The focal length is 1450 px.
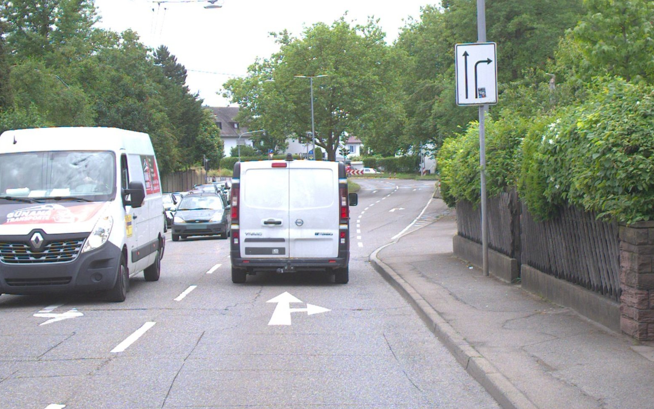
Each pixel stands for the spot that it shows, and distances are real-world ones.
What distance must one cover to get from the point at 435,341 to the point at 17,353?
3.93 m

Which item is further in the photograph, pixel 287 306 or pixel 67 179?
pixel 67 179

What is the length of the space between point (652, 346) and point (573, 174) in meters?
2.95

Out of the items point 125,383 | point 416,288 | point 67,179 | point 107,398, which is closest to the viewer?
point 107,398

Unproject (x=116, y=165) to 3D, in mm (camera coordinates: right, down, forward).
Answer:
(-3058, -569, 21076)

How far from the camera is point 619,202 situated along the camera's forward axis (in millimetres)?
12690

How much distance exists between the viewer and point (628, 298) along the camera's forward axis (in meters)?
13.3

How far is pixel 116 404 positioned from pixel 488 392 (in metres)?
2.63

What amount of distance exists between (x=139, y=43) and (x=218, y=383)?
63.3 meters

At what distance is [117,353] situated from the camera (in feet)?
42.4

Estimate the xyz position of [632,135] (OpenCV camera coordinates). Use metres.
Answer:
(2.61, -0.58, 12.34)

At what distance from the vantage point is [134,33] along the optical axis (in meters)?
76.7

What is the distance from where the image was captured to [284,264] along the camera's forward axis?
2147 centimetres

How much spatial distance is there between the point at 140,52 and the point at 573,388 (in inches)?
2555

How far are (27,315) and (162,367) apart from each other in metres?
5.39

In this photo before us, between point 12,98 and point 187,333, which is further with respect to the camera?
point 12,98

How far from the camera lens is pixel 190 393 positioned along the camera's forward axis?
10.4 metres

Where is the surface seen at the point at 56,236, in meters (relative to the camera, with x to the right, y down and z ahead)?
(-3.55, 0.42, 18.99)

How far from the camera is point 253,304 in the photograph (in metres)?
18.4

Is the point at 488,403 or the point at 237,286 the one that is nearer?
the point at 488,403

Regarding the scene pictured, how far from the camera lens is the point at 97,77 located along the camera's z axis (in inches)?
2547

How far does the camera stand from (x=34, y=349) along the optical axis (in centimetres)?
1331

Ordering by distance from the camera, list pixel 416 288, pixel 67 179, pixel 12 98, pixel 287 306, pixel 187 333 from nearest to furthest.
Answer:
1. pixel 187 333
2. pixel 287 306
3. pixel 416 288
4. pixel 67 179
5. pixel 12 98
